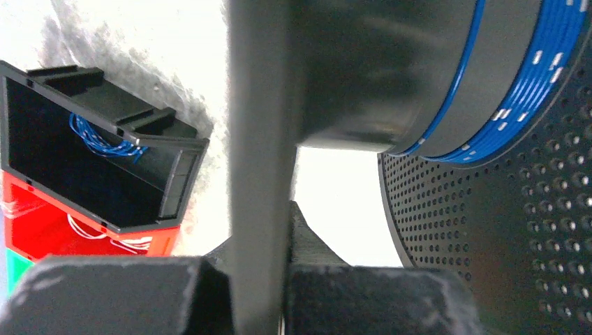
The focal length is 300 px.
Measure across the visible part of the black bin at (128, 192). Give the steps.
True size ≈ 13.0 cm
Edges: (58, 199), (119, 88)
Size in pixels = sqrt((119 - 58)^2 + (199 - 88)^2) = 127 px
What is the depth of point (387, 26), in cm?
6.6
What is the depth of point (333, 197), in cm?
32.0
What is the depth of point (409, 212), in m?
0.144
